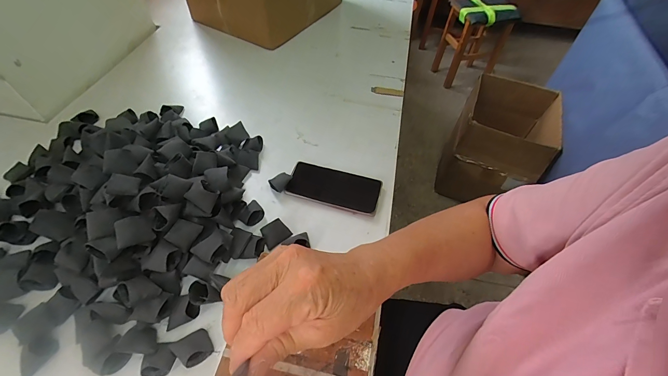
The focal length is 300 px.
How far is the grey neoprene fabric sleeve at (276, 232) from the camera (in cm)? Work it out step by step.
Edge pixels: (265, 244), (288, 228)
Actual size across the line of sight ≈ 4.4 cm
Size in the image = √((288 − 265)² + (244 − 228)²) = 28 px
Depth = focal length × actual size ÷ size in the image = 300 × 4.4 ÷ 28 = 47.1 cm
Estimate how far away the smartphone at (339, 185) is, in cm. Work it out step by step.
Edge pixels: (291, 176), (379, 198)
Actual size across the line of sight ≈ 15.8 cm
Size in the image = √((379 − 291)² + (198 − 176)²) = 91 px
Depth = focal length × actual size ÷ size in the image = 300 × 15.8 ÷ 91 = 52.1 cm
